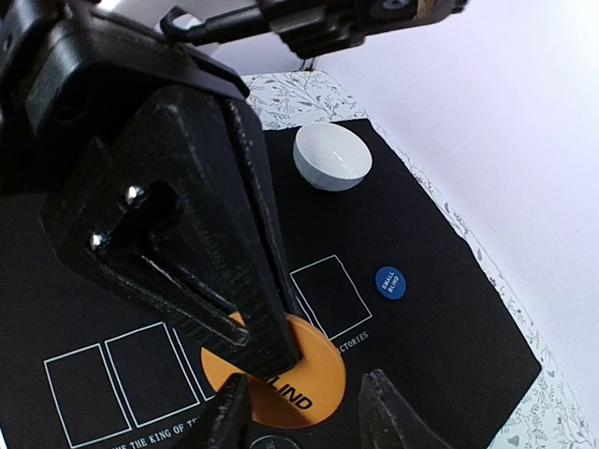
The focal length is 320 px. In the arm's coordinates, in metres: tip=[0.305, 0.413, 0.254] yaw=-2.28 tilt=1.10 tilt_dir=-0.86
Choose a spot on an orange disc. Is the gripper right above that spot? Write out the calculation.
Orange disc: pixel (300, 398)
Spot straight below the gripper: (305, 385)
Offset right in the picture ≈ -0.001 m
Offset up in the picture ≈ -0.003 m
Picture right, in the arm's axes = (cos(yaw), sin(yaw)) = (cos(-2.28), sin(-2.28)) = (-0.651, -0.759)
Picture up, in the arm's axes = (-sin(yaw), cos(yaw)) = (0.759, -0.651)
Move = offset right × picture right + offset up × picture up = -0.001 × (-0.651, -0.759) + (-0.003) × (0.759, -0.651) = (-0.002, 0.003) m
Target = tip + move = (0.305, 0.413) + (-0.002, 0.003) = (0.303, 0.416) m
Length of the move = √((-0.002)² + 0.003²) = 0.004 m
Lined up (within 0.02 m)? 0.004 < 0.02, so yes
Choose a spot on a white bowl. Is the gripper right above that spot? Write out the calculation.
White bowl: pixel (333, 159)
Spot straight below the gripper: (305, 385)
Offset right in the picture ≈ 0.116 m
Offset up in the picture ≈ 0.361 m
Picture right, in the arm's axes = (cos(yaw), sin(yaw)) = (cos(-2.28), sin(-2.28)) = (-0.651, -0.759)
Picture up, in the arm's axes = (-sin(yaw), cos(yaw)) = (0.759, -0.651)
Move = offset right × picture right + offset up × picture up = 0.116 × (-0.651, -0.759) + 0.361 × (0.759, -0.651) = (0.198, -0.323) m
Target = tip + move = (0.305, 0.413) + (0.198, -0.323) = (0.503, 0.090) m
Length of the move = √(0.198² + (-0.323)²) = 0.379 m
Lined up (within 0.02 m)? 0.379 ≥ 0.02, so no
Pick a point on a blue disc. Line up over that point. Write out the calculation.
Blue disc: pixel (391, 285)
Spot straight below the gripper: (305, 385)
Offset right in the picture ≈ 0.195 m
Offset up in the picture ≈ 0.165 m
Picture right, in the arm's axes = (cos(yaw), sin(yaw)) = (cos(-2.28), sin(-2.28)) = (-0.651, -0.759)
Picture up, in the arm's axes = (-sin(yaw), cos(yaw)) = (0.759, -0.651)
Move = offset right × picture right + offset up × picture up = 0.195 × (-0.651, -0.759) + 0.165 × (0.759, -0.651) = (-0.002, -0.255) m
Target = tip + move = (0.305, 0.413) + (-0.002, -0.255) = (0.303, 0.158) m
Length of the move = √((-0.002)² + (-0.255)²) = 0.255 m
Lined up before moving (within 0.02 m)? 0.255 ≥ 0.02, so no
